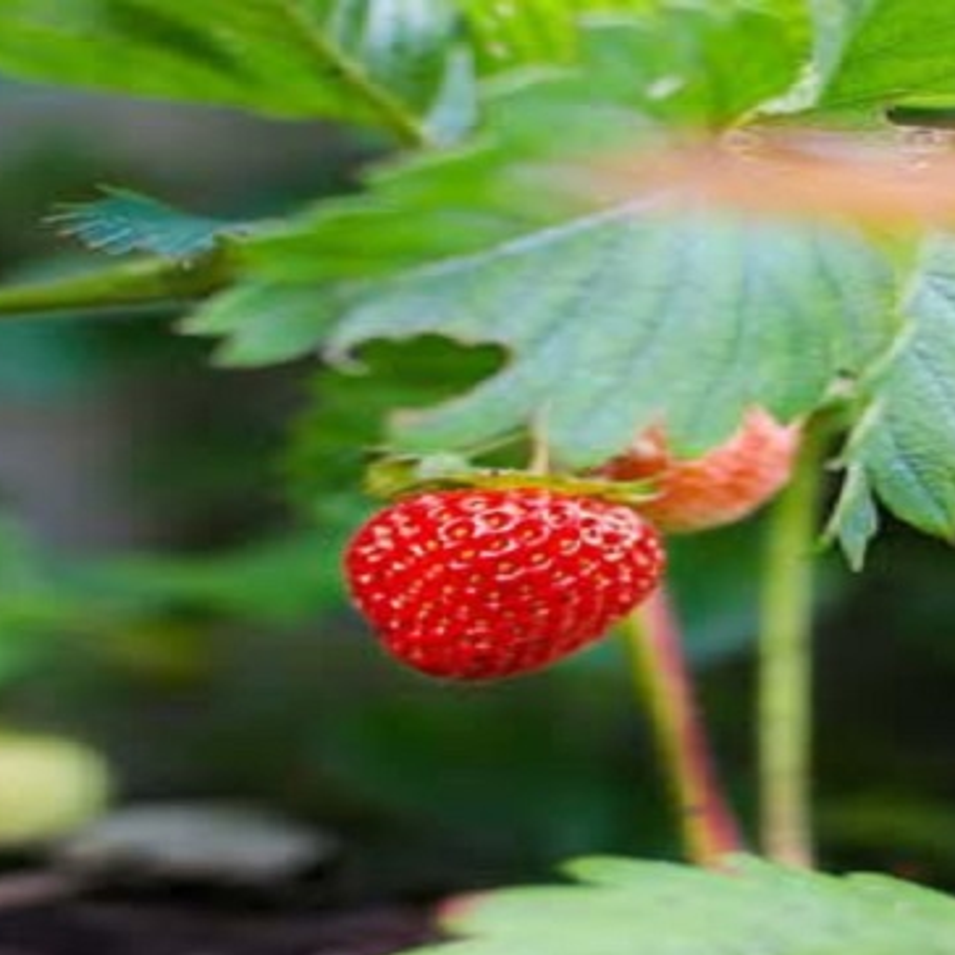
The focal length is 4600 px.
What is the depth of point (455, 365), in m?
0.44
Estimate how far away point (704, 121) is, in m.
0.40
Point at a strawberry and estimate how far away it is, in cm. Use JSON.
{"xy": [499, 578], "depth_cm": 39.2}
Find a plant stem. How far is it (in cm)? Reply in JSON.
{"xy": [791, 665], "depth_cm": 45.7}
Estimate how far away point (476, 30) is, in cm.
44.3
